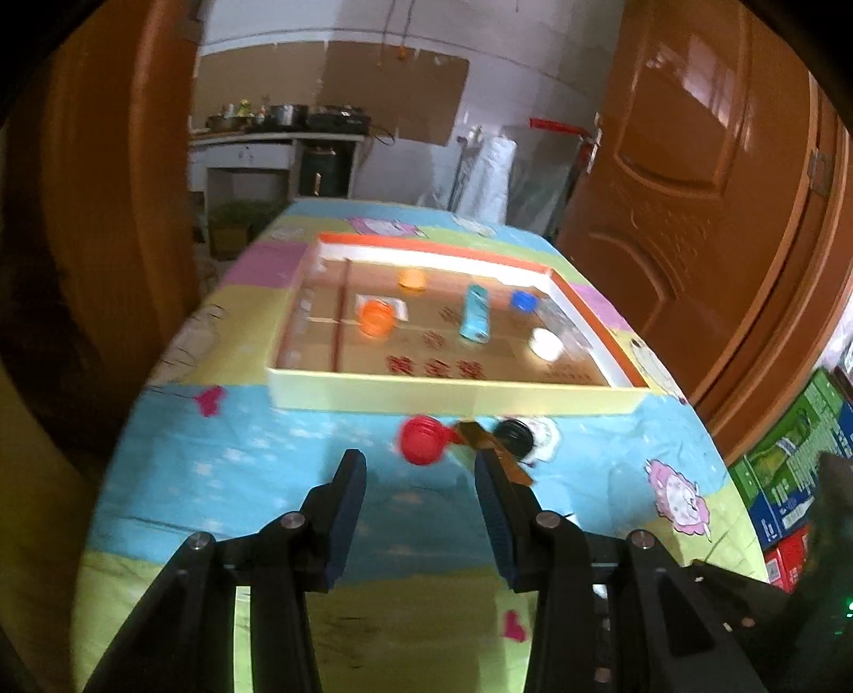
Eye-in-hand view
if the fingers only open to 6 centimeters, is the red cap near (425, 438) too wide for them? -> No
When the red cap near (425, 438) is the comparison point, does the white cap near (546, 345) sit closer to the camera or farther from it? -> farther
